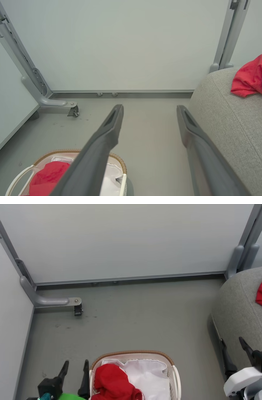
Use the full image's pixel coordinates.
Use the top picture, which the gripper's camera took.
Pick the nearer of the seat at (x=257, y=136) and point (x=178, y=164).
The seat at (x=257, y=136).
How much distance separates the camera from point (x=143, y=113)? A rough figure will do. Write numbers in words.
Seven hundred twenty-three millimetres.
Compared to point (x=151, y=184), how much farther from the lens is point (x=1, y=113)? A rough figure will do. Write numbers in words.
One hundred twenty-seven millimetres.
